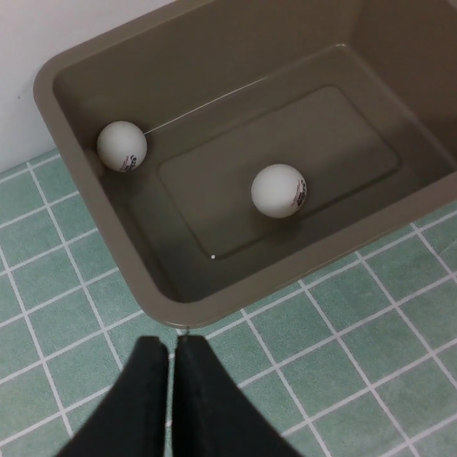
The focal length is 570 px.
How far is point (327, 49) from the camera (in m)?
0.511
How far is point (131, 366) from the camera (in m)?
0.100
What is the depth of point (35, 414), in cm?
39.1
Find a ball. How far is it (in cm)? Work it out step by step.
Position in the image: (280, 186)
Edge pixels: (251, 191), (306, 191)
Size in the image = 306 - 251 = 55 px
Physical size: about 3.9 cm
Distance from the camera = focal length * physical size / size in the image = 570 * 3.9 / 55 = 40.4 cm
